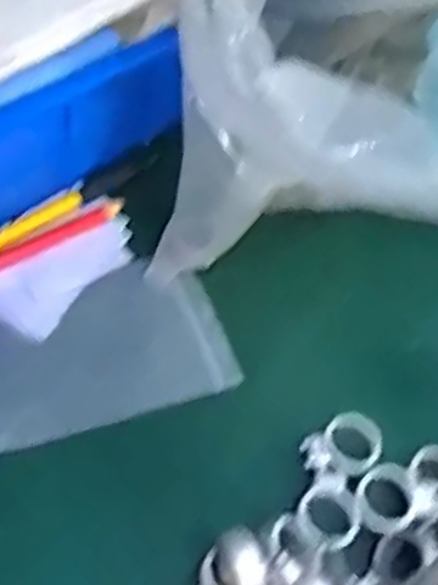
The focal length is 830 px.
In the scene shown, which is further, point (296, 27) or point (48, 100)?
point (296, 27)

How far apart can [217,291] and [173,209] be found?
0.161ft

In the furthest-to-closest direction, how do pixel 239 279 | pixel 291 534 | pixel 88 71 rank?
pixel 239 279
pixel 88 71
pixel 291 534

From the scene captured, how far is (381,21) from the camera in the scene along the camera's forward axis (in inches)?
18.46

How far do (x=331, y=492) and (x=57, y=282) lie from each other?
16.6 centimetres

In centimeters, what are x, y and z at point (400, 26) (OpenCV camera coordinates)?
(10.5, -15.3, 47.0)

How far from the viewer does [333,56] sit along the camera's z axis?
47.5 centimetres

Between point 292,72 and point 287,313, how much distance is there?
0.531ft

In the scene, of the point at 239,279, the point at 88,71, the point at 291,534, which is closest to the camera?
the point at 291,534

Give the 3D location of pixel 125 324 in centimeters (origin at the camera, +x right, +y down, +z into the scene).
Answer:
(-4.6, 1.6, 41.0)

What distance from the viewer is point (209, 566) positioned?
0.34 metres

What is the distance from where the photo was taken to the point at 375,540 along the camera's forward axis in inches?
14.19

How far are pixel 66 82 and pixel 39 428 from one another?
160 mm

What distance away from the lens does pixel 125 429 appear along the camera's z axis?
0.38 metres

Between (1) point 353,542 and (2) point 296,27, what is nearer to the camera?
(1) point 353,542

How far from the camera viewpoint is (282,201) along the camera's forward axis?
45.9 cm

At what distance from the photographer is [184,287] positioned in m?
0.43

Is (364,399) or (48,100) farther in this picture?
(364,399)

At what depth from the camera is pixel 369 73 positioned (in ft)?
1.56

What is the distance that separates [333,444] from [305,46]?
0.22m

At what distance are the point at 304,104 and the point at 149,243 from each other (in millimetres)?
151

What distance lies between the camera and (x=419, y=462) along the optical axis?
0.38 m

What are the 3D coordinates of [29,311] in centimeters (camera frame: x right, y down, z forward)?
(-9.3, 0.9, 40.8)
